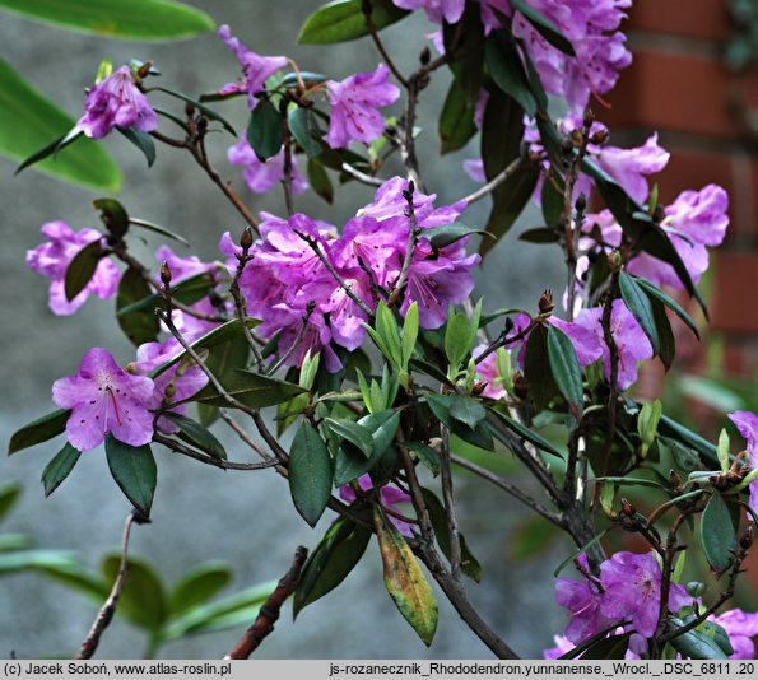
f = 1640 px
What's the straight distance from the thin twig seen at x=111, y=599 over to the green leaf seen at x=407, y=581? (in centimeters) 17.0
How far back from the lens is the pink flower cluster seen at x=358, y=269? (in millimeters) 580
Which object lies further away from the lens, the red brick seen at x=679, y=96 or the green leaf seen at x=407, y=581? red brick
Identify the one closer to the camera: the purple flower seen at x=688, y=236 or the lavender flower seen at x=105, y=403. lavender flower
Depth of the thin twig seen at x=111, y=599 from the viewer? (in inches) 26.6
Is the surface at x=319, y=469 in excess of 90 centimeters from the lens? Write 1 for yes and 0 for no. 0
